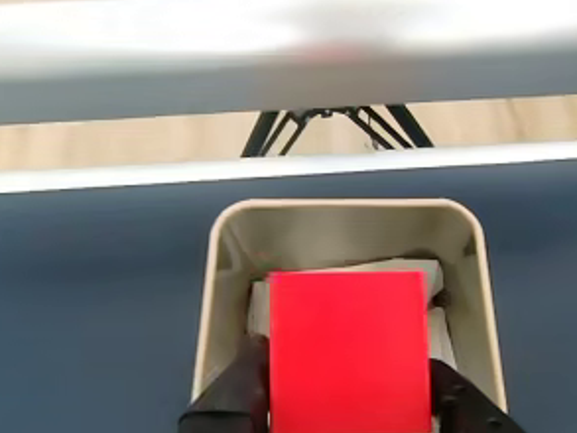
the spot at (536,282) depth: 22.4 centimeters
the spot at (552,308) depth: 21.9 centimeters
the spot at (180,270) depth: 24.6 centimeters
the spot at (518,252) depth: 22.9 centimeters
